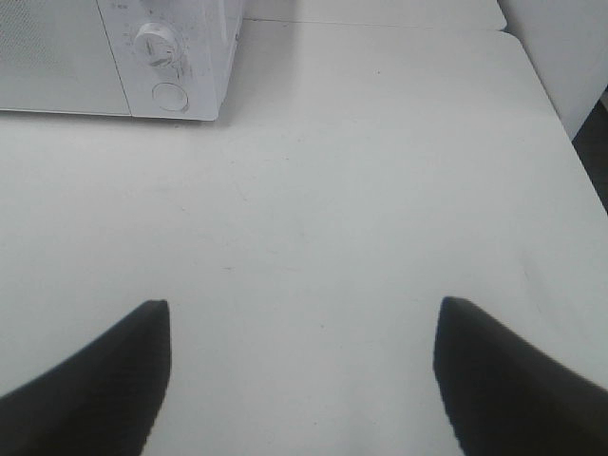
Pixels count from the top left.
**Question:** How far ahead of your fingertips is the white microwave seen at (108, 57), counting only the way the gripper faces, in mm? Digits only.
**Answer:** 386

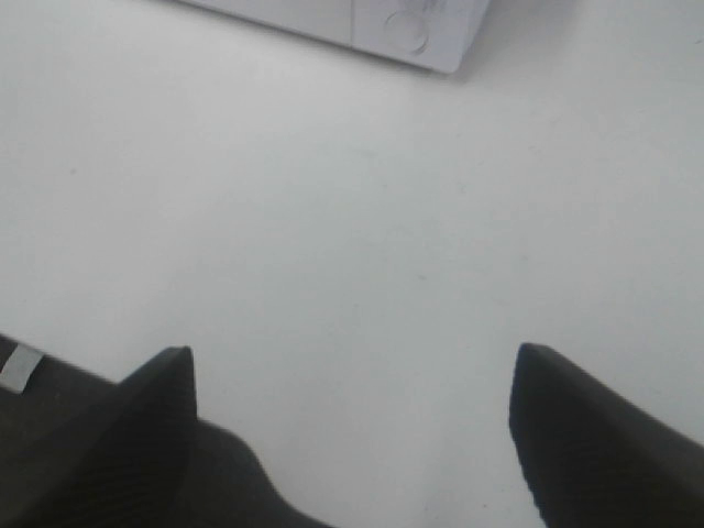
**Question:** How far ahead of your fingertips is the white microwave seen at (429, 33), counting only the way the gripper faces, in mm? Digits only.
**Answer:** 366

